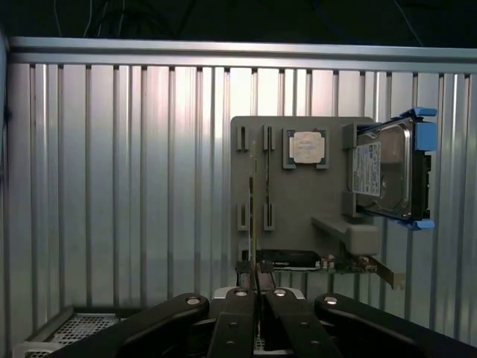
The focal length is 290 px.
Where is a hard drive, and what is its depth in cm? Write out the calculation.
Position in the image: (390, 163)
Edge pixels: (387, 216), (395, 117)
Span in the image = √((395 - 387)² + (216 - 117)²) = 99 px
True span ≈ 10.6 cm
Distance from the camera = focal length · true span / span in the image = 290 · 10.6 / 99 = 31.1 cm
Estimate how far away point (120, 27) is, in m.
1.235
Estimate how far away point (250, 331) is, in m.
0.080
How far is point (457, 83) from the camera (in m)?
0.439
